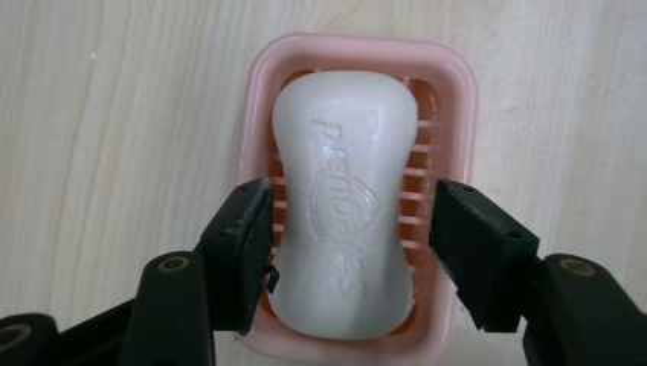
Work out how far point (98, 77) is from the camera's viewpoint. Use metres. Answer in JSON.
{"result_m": 0.164}
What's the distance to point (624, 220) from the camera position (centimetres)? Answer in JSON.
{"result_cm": 14.3}
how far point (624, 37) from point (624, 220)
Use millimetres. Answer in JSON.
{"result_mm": 79}
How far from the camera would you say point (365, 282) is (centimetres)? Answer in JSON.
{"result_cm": 8.9}
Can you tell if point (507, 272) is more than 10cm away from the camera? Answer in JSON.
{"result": false}
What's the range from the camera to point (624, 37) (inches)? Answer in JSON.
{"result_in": 5.6}
